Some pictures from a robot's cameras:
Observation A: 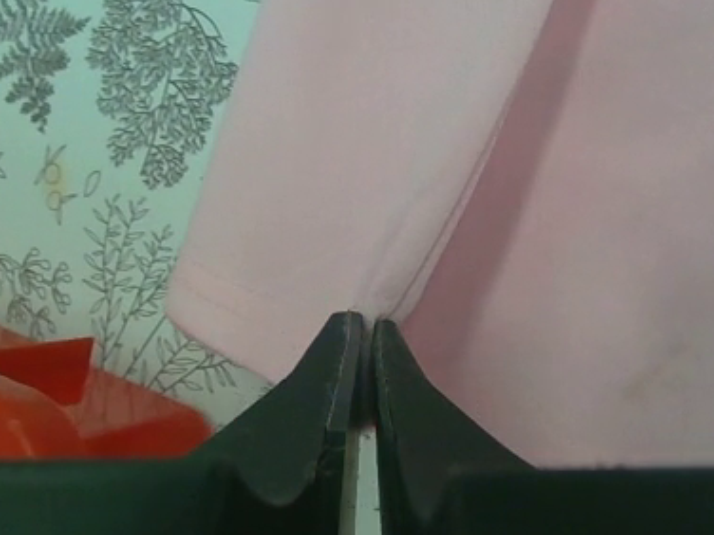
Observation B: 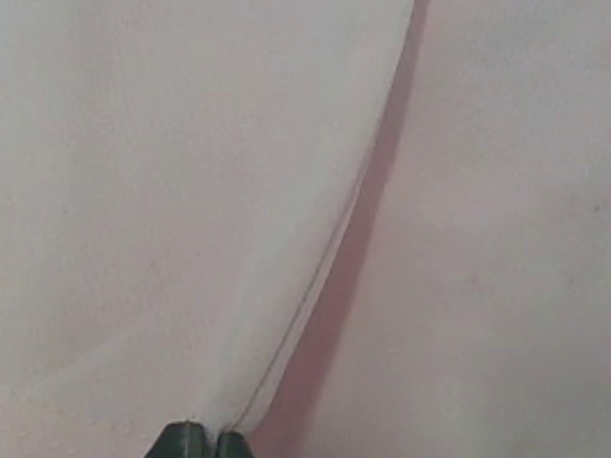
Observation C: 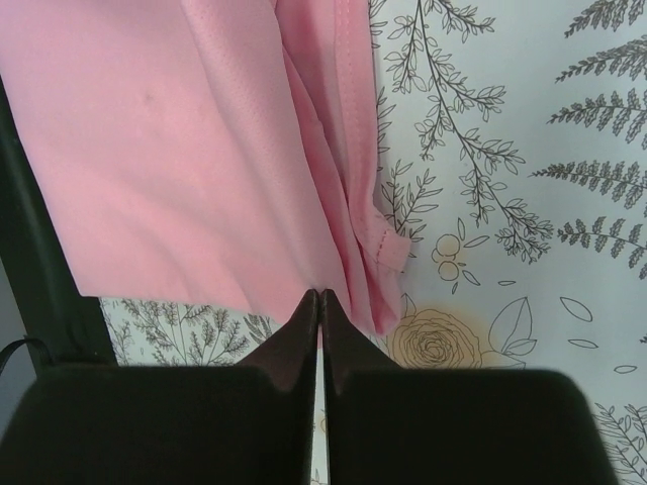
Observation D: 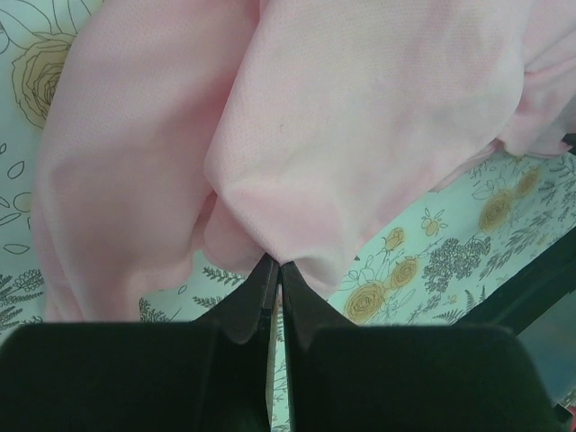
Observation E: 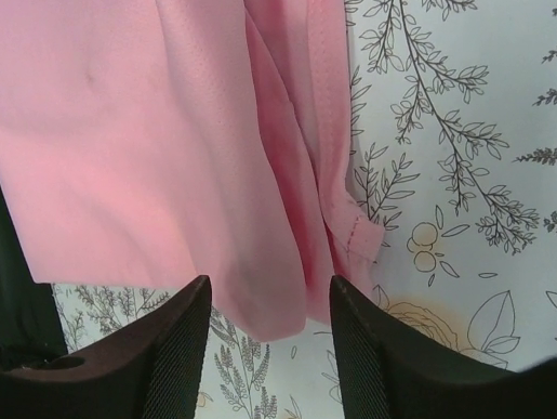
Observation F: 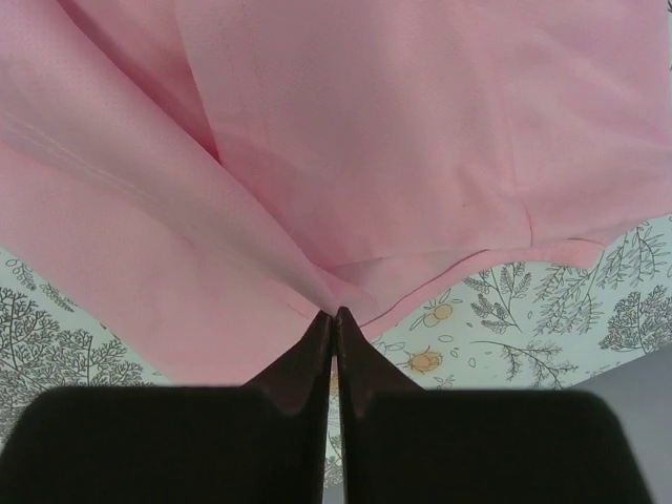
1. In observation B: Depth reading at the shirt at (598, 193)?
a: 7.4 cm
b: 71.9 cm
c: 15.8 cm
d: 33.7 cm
c
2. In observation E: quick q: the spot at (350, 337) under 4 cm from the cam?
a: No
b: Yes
a
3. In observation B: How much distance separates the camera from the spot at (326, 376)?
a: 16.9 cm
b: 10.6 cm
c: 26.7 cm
a
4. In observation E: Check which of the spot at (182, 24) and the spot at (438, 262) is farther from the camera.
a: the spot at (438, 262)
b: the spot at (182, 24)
a
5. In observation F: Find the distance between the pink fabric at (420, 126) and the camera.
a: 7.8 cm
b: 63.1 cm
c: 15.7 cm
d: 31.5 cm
c
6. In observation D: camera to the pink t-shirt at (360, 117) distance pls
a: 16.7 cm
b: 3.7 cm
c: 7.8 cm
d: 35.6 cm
a
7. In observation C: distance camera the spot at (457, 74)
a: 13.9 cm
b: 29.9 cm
a
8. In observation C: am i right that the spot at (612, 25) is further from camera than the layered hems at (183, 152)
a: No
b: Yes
a
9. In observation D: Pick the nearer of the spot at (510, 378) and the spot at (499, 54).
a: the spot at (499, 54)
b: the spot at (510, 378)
b
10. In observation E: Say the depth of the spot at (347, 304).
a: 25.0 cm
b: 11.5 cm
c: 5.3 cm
b
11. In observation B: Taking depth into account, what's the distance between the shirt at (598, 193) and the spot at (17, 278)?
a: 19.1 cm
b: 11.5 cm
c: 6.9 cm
b
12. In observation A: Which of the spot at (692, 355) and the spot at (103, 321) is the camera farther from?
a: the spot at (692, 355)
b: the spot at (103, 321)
b
